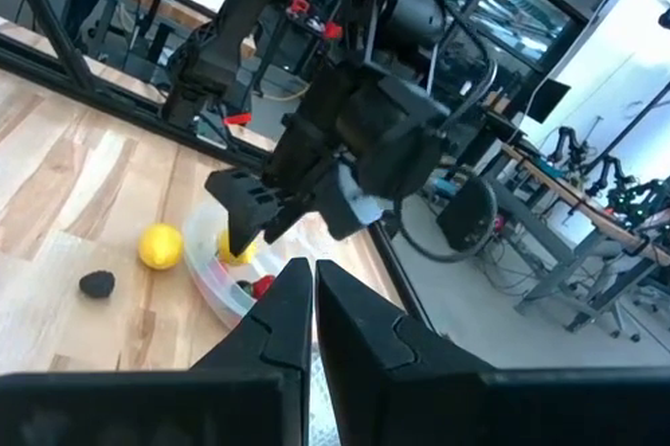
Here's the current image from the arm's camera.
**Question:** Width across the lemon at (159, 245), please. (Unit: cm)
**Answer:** 4 cm

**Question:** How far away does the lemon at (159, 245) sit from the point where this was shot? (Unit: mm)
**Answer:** 404 mm

